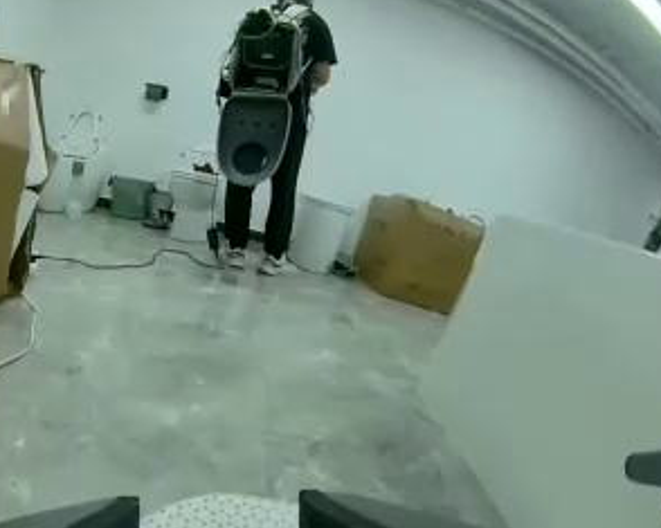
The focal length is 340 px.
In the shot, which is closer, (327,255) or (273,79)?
(273,79)

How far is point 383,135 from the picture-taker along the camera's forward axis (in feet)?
9.62

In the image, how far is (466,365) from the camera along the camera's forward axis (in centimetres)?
88.2

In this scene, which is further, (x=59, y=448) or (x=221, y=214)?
(x=221, y=214)

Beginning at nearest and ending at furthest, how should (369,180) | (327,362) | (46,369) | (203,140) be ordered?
(46,369)
(327,362)
(203,140)
(369,180)

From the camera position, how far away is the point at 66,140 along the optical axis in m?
2.06

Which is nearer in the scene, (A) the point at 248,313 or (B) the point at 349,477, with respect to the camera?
(B) the point at 349,477

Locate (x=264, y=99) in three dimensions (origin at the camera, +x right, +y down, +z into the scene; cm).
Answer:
(-26.0, -74.3, 148.8)

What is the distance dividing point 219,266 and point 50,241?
0.87m

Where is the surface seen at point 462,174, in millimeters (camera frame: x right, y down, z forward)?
(1180, -809, 3161)

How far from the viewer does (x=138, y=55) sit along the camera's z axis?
91.97 inches

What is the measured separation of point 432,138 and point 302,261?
1.67 metres

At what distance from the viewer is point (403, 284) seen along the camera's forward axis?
2355mm

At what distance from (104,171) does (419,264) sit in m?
2.39

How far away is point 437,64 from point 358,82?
735 millimetres

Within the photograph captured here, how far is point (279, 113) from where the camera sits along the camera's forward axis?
1504mm

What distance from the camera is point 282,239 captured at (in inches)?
77.27

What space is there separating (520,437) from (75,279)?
135.4cm

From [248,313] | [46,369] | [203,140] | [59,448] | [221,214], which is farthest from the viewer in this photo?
[203,140]

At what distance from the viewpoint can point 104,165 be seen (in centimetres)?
223.8

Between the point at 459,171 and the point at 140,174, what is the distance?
2.74 m

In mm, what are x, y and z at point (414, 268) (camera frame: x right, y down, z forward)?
(555, 22, 2338)

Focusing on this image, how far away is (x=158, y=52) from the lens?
7.798ft
